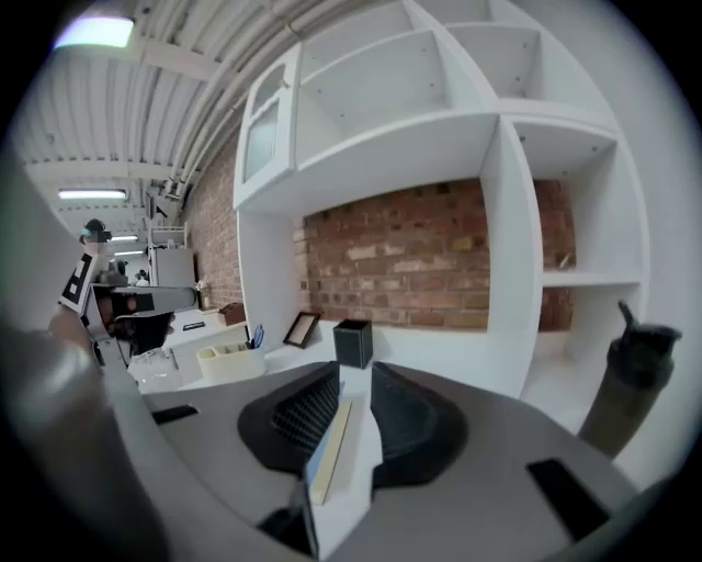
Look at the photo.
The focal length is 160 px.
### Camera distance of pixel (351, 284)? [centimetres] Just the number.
63.5

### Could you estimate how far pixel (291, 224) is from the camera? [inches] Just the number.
25.9

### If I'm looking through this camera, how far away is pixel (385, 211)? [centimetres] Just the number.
53.9

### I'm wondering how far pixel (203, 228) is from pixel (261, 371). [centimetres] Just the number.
209.0

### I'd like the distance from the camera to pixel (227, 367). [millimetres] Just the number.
318

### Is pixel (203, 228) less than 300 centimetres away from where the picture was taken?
yes

